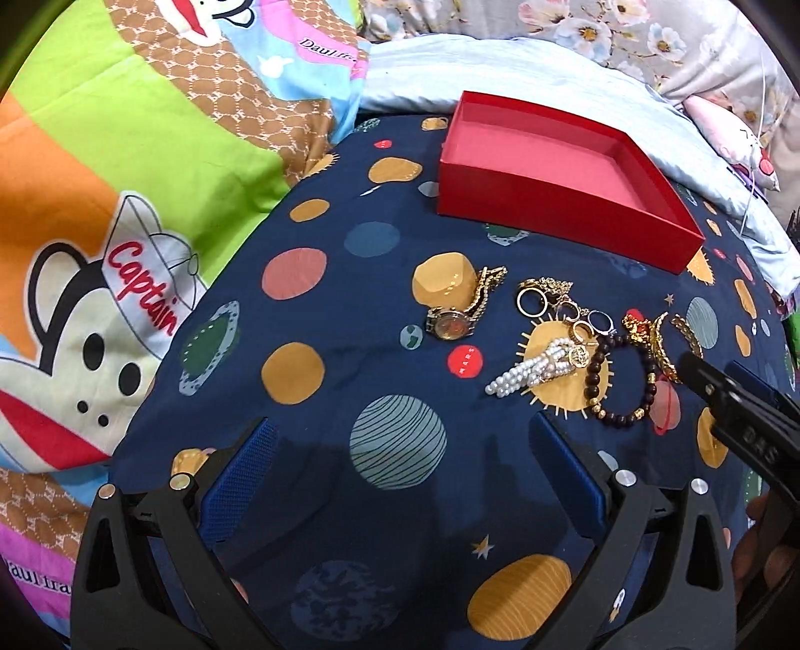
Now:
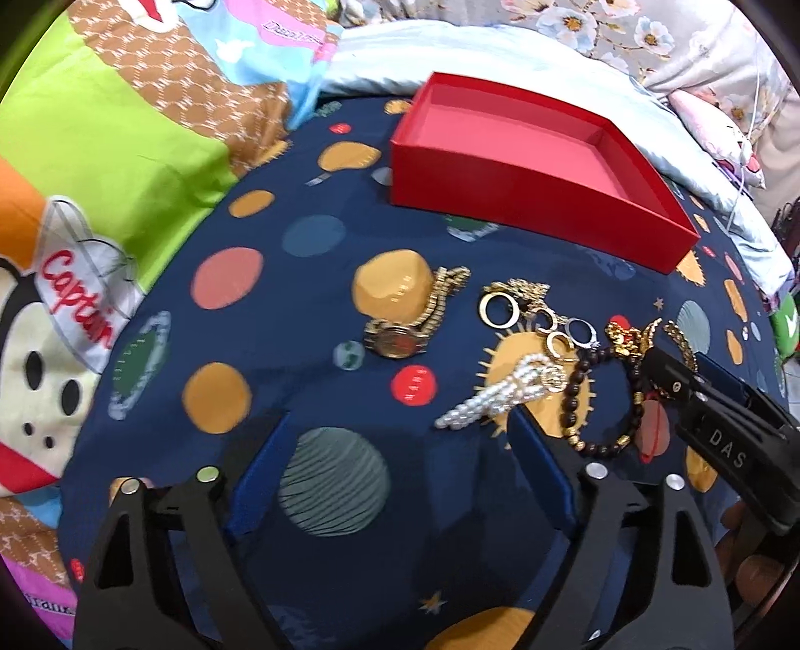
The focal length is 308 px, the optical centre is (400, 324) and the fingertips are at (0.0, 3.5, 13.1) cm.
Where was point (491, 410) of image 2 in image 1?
[529, 380]
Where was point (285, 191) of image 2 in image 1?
[339, 200]
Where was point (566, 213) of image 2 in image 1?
[586, 221]
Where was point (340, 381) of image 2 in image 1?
[403, 358]
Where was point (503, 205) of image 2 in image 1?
[533, 215]
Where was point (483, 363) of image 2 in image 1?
[520, 344]
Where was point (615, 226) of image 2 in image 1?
[630, 233]
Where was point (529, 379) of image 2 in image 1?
[558, 356]
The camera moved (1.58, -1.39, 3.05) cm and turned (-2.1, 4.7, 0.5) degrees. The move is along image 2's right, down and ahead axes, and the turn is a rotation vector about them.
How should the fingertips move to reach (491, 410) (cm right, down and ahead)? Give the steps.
In image 1: (529, 380)
Lens distortion: small
Without the rotation = (529, 380) rotated by (2.1, -4.7, -0.5) degrees = (500, 366)
Shift in y = 366 − 410 = -44 px
Pixels from centre = 366 − 324 = 42 px
Depth = (focal length × move down − pixels from centre × move ahead) / shift = (308 × (-1.39) − 42 × 3.05) / (-44) = (-428.12 − 128.1) / (-44) = -556.22 / (-44) = 12.6 cm
Right of the camera ≈ 3.9 cm
Down from the camera ≈ 3.7 cm
From the fingertips = (right, down, depth) − fingertips = (3.9, 3.7, 12.6) − (0.0, 3.5, 13.1) = (3.9, 0.2, -0.5) cm
Would the fingertips close on that exact spot? maybe
